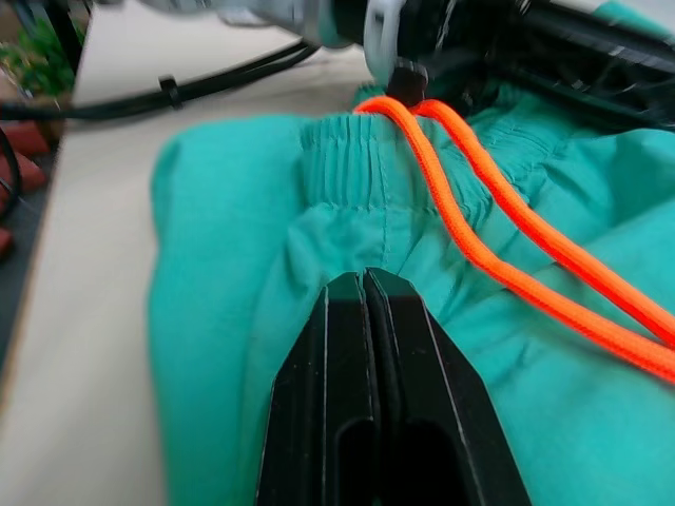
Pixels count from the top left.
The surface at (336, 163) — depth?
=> I'd estimate 4.6 inches.
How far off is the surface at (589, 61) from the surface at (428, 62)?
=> About 2.0 inches, straight-line.
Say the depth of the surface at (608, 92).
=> 5.3 inches or so.
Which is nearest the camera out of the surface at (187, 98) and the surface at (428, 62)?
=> The surface at (428, 62) is the nearer one.
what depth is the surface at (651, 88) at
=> Roughly 5.1 inches.
